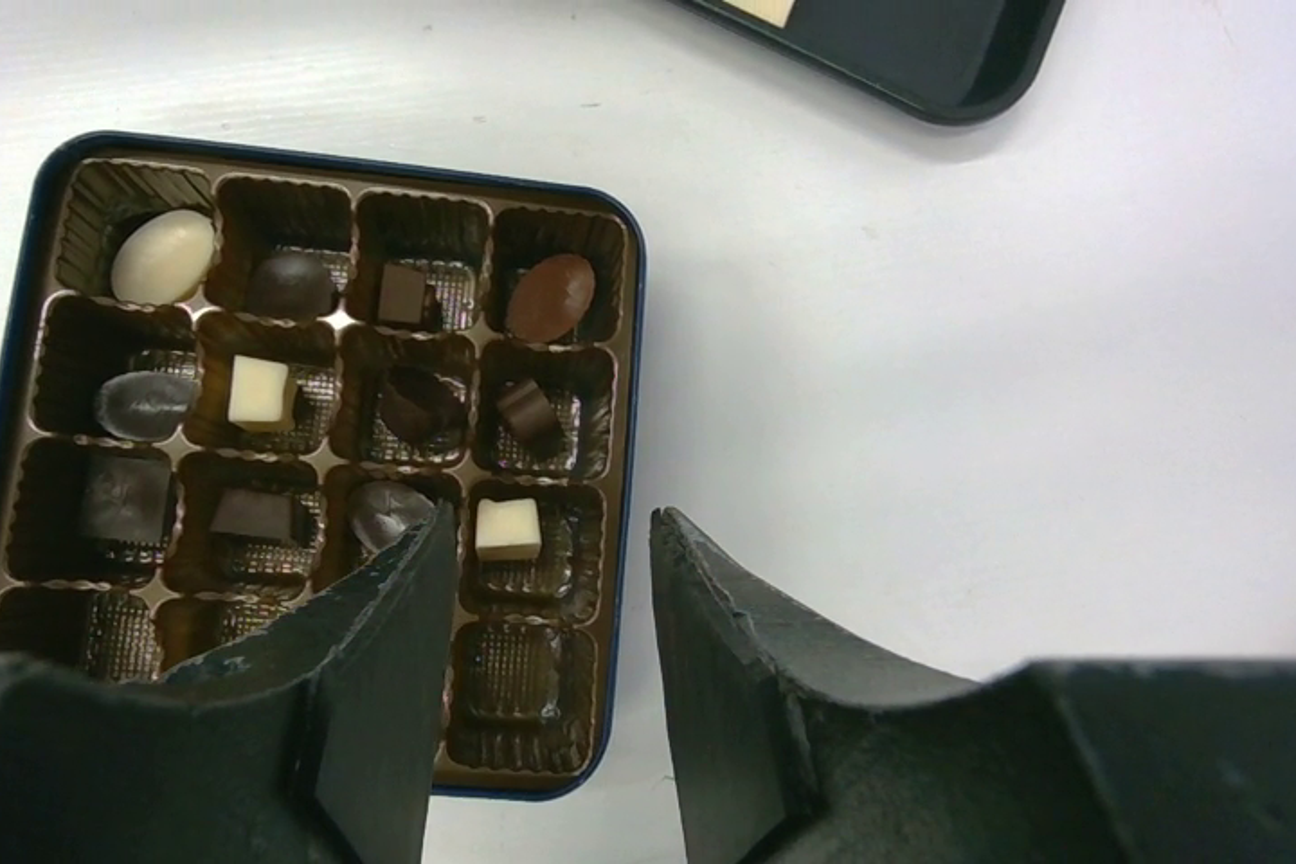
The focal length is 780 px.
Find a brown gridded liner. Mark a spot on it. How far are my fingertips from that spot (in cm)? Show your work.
Where the fingertips would meet: pixel (551, 522), depth ≈ 15.0 cm
Brown gridded liner: pixel (427, 225), depth ≈ 26.1 cm
Forward = object depth - fingertip depth = 26.1 - 15.0 = 11.1 cm
Right of the fingertips ≈ -4.3 cm
Down from the fingertips ≈ -8.7 cm
Straight-line distance = √(forward² + right² + down²) = √(11.1² + (-4.3)² + (-8.7)²) = 14.7 cm
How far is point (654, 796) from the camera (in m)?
0.274
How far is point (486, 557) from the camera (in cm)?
25.3
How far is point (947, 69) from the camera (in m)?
0.319
